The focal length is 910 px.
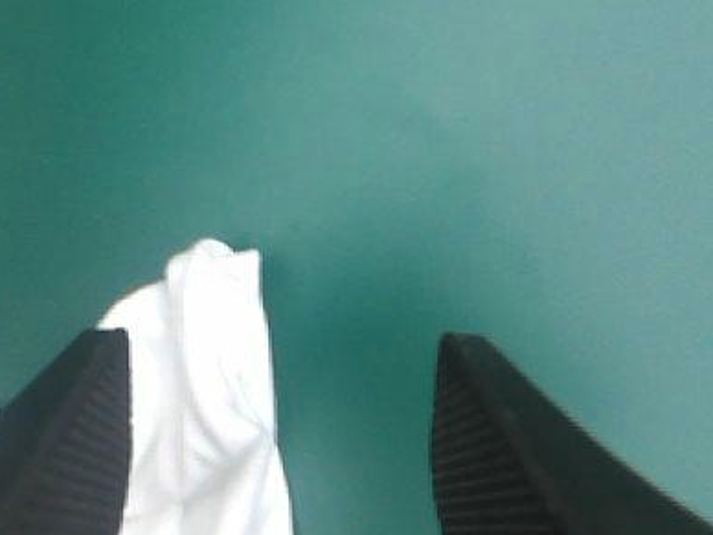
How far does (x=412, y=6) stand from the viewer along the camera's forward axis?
0.721 feet

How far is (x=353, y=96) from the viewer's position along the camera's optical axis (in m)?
0.22

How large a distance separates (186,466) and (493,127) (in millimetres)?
108

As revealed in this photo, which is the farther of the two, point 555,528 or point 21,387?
point 21,387

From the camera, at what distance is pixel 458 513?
11.3 cm

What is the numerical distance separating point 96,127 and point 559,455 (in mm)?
167

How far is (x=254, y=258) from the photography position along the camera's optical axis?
0.22 m

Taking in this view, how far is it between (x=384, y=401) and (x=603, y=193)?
0.07m

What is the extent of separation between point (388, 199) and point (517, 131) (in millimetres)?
35

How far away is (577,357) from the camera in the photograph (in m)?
0.22

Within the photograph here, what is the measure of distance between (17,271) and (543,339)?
131mm

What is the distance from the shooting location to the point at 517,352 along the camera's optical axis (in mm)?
221

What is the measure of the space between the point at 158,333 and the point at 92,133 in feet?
0.18

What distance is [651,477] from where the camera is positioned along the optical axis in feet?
0.72

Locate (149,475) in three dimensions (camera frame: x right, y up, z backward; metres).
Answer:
(-0.049, -0.049, -0.219)

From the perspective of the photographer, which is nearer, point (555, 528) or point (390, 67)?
point (555, 528)

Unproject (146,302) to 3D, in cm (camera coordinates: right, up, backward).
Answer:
(-5.1, -0.9, -22.0)

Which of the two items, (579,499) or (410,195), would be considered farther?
(410,195)

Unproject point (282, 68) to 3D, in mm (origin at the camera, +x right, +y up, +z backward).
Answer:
(-18, 49, -222)

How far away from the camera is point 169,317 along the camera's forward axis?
0.719 ft

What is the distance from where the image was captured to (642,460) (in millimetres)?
220
